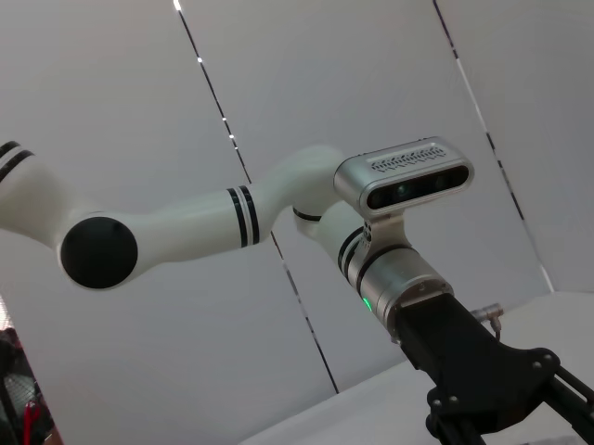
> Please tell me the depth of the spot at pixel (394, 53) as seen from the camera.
Estimated at 99 centimeters.
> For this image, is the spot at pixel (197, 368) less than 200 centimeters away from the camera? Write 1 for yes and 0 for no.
1
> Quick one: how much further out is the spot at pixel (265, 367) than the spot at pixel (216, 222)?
Estimated 44 centimeters.
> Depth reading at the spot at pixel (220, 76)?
Close to 98 centimeters.
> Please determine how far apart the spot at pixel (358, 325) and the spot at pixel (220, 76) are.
I get 50 centimeters.
